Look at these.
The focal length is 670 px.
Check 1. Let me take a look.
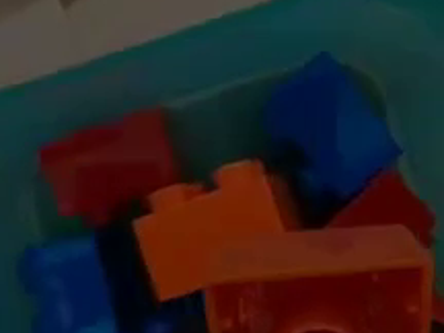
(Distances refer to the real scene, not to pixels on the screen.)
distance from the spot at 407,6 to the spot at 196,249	68 mm
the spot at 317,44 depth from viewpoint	168 mm
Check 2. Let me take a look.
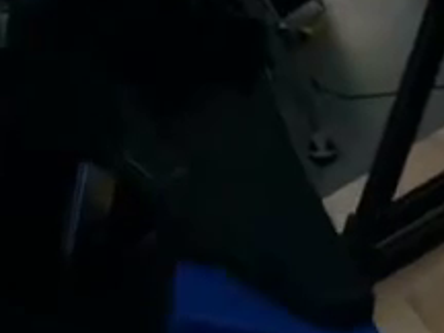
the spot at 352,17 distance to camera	4191 mm
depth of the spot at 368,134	2803 mm
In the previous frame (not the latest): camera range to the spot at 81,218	174 mm
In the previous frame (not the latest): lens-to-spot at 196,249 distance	146 mm
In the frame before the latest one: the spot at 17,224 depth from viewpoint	181 mm
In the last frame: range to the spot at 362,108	3069 mm
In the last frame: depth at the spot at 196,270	106 mm
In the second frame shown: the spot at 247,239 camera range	107 mm
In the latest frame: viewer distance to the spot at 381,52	3445 mm
